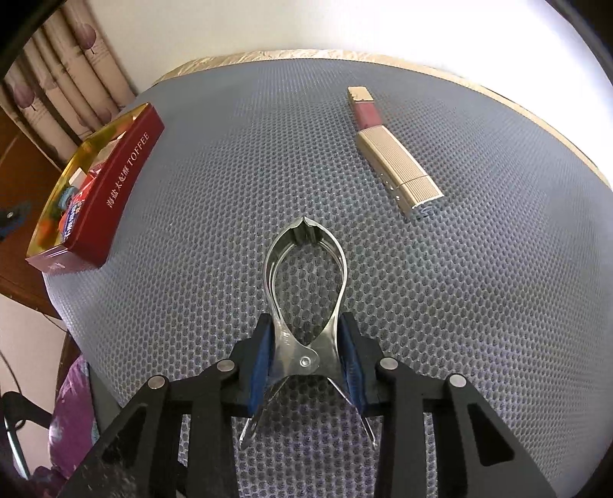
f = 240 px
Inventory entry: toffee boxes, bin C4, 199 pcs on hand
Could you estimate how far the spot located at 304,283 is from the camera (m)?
about 0.134 m
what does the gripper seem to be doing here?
gripping a metal scissor-like tool
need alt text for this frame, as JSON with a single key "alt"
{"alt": "Black gripper fingers around a silver metal tool on a grey textured surface, with a gold lipstick and a red box of small items nearby"}
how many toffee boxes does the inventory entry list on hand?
199 pcs
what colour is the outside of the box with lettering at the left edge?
dark red
